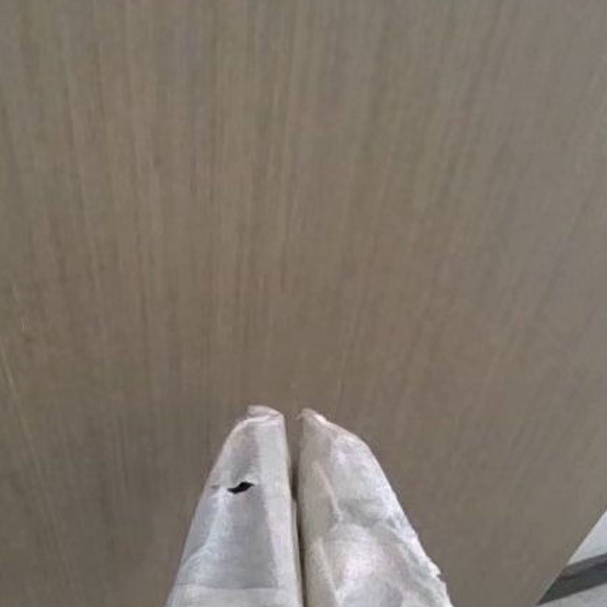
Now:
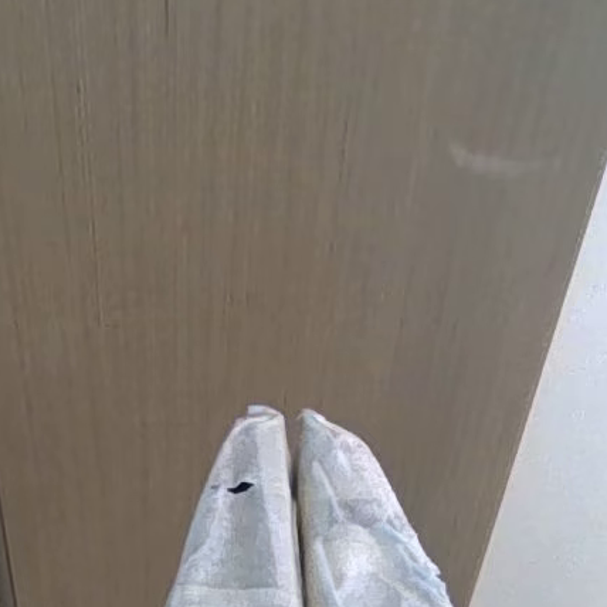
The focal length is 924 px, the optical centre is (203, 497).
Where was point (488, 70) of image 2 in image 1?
out of view
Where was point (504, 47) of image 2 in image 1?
out of view
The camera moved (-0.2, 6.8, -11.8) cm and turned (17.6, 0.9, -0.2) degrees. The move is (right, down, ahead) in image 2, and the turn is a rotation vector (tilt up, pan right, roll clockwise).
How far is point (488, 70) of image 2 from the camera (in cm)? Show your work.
In image 1: out of view, so can't triangulate
Depth ≈ 23.5 cm
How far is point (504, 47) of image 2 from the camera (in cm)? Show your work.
In image 1: out of view, so can't triangulate
Depth ≈ 23.2 cm
